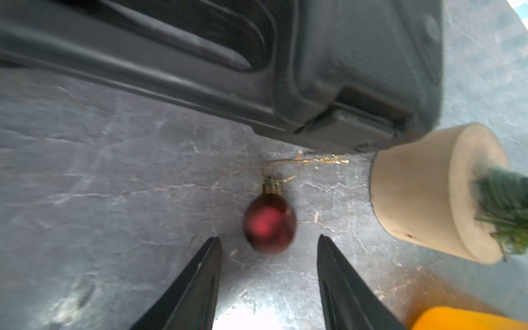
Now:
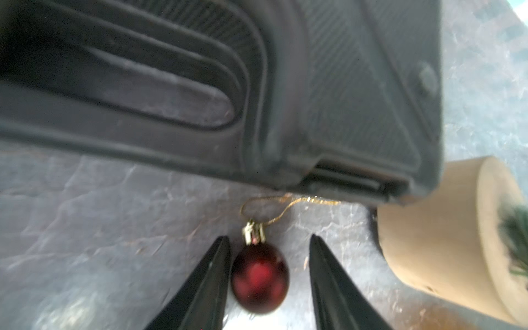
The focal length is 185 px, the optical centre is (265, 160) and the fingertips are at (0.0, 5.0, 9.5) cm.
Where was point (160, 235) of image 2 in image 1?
[187, 184]
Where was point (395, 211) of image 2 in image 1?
[385, 170]
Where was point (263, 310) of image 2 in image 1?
[272, 250]
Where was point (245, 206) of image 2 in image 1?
[262, 164]
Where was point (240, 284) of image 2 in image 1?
[253, 224]
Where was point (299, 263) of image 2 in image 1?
[310, 216]
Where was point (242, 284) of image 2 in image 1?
[254, 224]
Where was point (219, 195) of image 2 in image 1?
[239, 151]
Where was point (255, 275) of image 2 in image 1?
[266, 218]
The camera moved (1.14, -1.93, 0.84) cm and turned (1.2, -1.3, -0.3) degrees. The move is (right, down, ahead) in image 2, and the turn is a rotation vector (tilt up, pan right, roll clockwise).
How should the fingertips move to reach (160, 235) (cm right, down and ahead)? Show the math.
Match in image 1: (187, 184)
Lens distortion: small
With the camera's turn undone = (187, 184) rotated by (-1.2, 1.3, 0.3) degrees = (192, 187)
Shift in y = 187 - 235 = -48 px
Pixels from centre = 187 - 160 = 27 px
Depth = (focal length × move down - pixels from centre × move ahead) / shift = (185 × (-1.93) - 27 × 0.84) / (-48) = (-357.05 - 22.68) / (-48) = -379.73 / (-48) = 7.9 cm
Right of the camera ≈ -4.5 cm
Down from the camera ≈ 3.0 cm
From the fingertips = (right, down, depth) - fingertips = (-4.5, 3.0, 7.9) - (0.0, 5.0, 9.5) = (-4.5, -2.0, -1.6) cm
Would closing now pinch that exact spot? no
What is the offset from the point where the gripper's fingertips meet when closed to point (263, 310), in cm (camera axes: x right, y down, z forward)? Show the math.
Match in image 1: (272, 250)
Lens distortion: small
With the camera's turn undone = (272, 250) rotated by (-1.2, 1.3, 0.3) degrees = (276, 255)
Shift in y = 255 - 310 = -55 px
Pixels from centre = 255 - 160 = 95 px
Depth = (focal length × move down - pixels from centre × move ahead) / shift = (185 × (-1.93) - 95 × 0.84) / (-55) = (-357.05 - 79.8) / (-55) = -436.85 / (-55) = 7.9 cm
Right of the camera ≈ -0.1 cm
Down from the camera ≈ 6.1 cm
From the fingertips = (right, down, depth) - fingertips = (-0.1, 6.1, 7.9) - (0.0, 5.0, 9.5) = (-0.1, 1.1, -1.6) cm
Would closing now pinch that exact spot? yes
